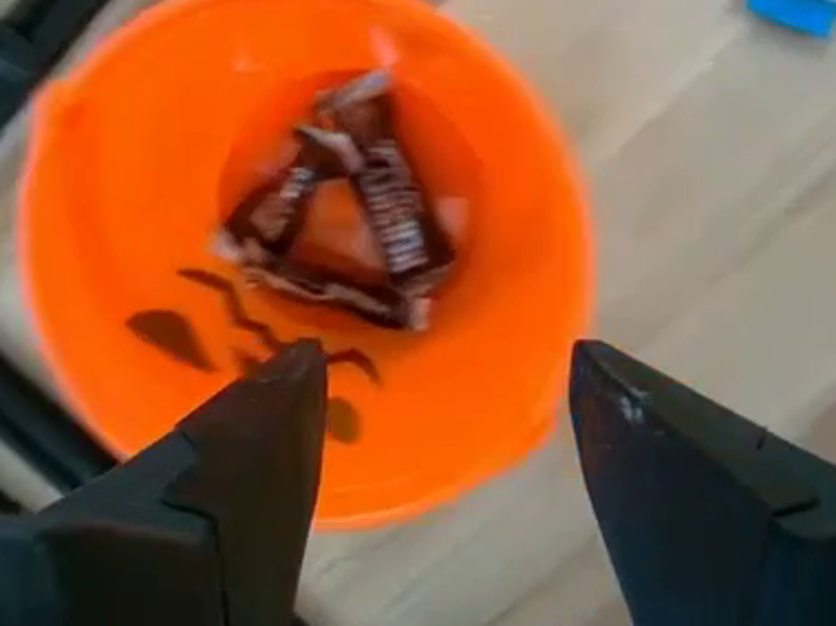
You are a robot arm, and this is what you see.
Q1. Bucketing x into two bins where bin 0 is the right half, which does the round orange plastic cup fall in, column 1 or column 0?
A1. Column 1

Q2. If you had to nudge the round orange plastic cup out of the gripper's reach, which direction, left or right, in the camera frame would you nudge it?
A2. Left

